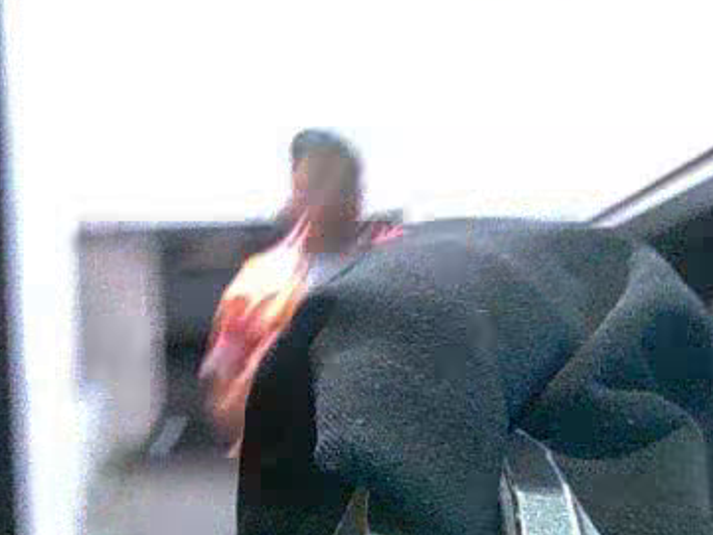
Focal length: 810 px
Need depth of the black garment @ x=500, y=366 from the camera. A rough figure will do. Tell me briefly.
Relative to the camera, the black garment @ x=500, y=366 sits at a depth of 0.10 m.
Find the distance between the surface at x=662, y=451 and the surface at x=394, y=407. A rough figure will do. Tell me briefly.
Straight-line distance, the surface at x=662, y=451 to the surface at x=394, y=407: 0.04 m.
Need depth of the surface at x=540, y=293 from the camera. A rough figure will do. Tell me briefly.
The estimated depth of the surface at x=540, y=293 from the camera is 0.12 m.
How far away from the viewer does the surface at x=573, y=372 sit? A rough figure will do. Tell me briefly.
The surface at x=573, y=372 appears at a camera distance of 0.12 m.
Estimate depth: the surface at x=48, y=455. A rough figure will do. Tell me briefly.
The surface at x=48, y=455 has a depth from the camera of 1.03 m.
